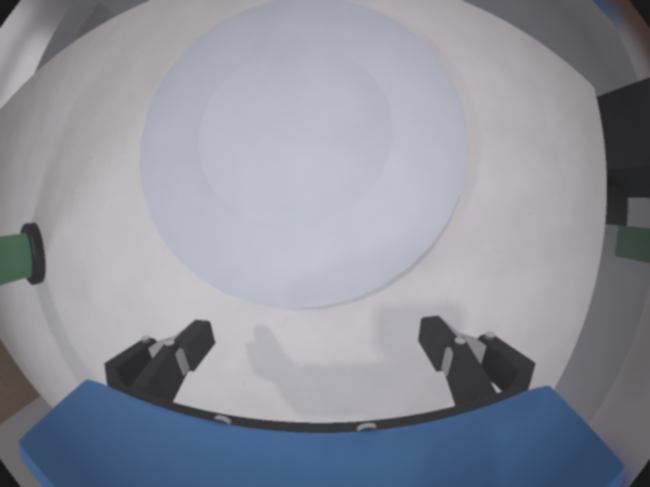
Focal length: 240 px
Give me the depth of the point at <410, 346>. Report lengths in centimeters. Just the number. 16.2
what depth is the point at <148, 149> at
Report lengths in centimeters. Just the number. 13.6
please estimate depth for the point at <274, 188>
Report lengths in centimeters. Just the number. 14.8
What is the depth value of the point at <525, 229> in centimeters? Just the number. 14.9
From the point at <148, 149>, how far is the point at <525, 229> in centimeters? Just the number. 29.9
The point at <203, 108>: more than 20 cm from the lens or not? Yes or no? No
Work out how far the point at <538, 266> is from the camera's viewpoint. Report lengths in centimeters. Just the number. 15.2
